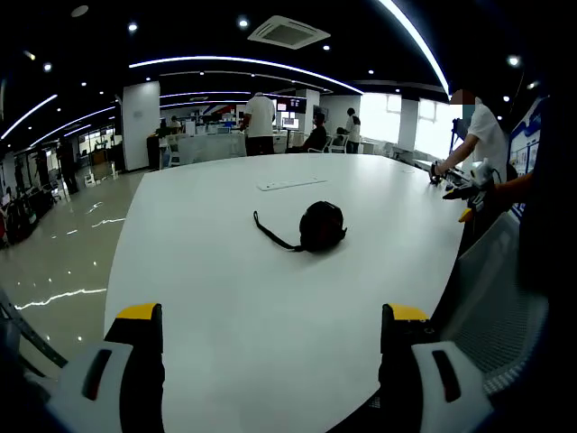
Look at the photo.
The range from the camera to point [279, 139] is 4.0 meters.
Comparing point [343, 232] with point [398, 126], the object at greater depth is point [398, 126].
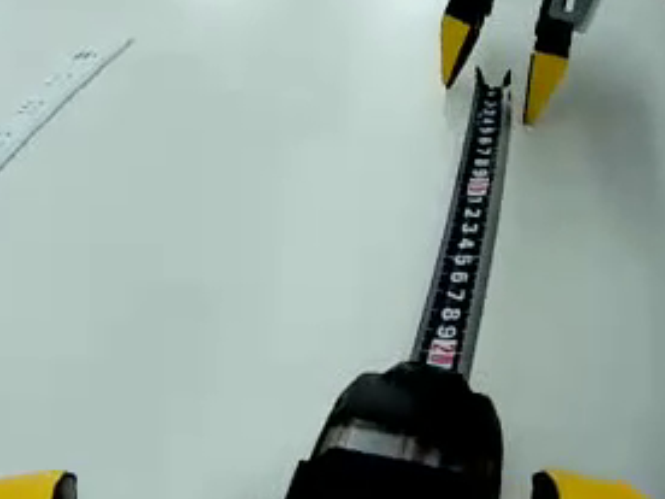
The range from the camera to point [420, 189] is 0.3 meters.
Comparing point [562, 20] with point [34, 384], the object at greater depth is point [562, 20].
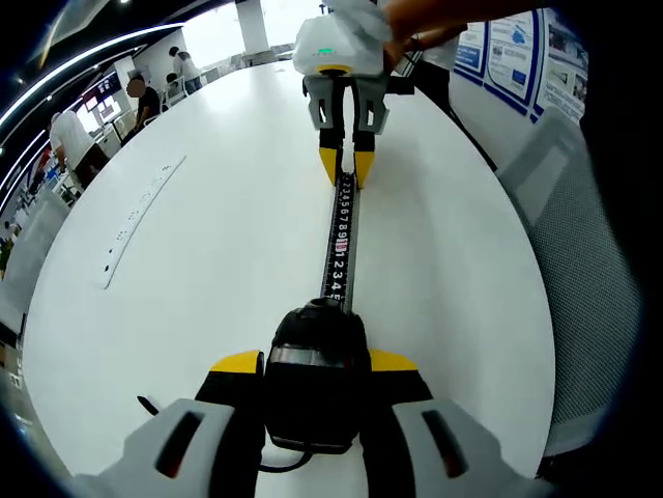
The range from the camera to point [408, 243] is 0.2 meters.
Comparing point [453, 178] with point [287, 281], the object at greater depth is point [453, 178].
